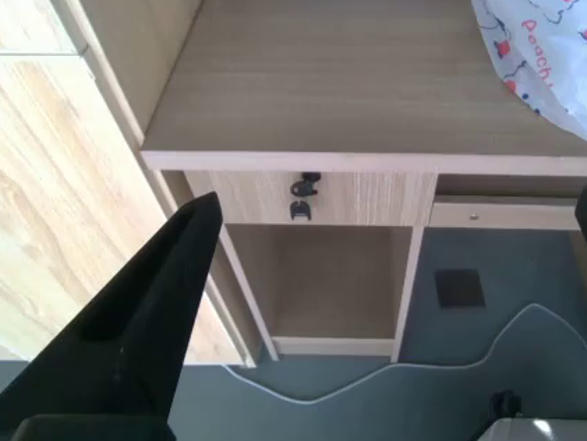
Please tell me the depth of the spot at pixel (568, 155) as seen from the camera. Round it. 0.45 meters
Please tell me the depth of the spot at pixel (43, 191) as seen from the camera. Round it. 0.58 meters
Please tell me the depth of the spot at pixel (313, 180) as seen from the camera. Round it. 0.53 meters
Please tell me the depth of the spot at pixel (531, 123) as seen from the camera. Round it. 0.49 meters
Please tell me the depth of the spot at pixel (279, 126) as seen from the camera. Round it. 0.52 meters
